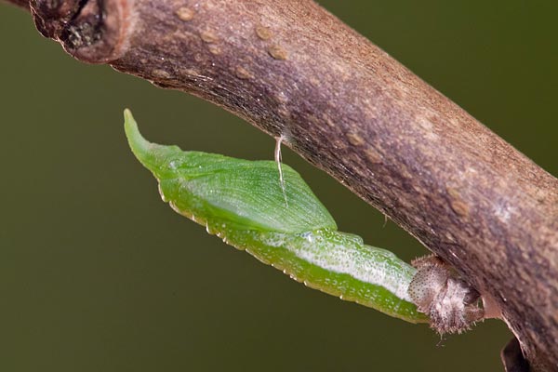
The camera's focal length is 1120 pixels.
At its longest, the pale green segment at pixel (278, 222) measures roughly 2cm.
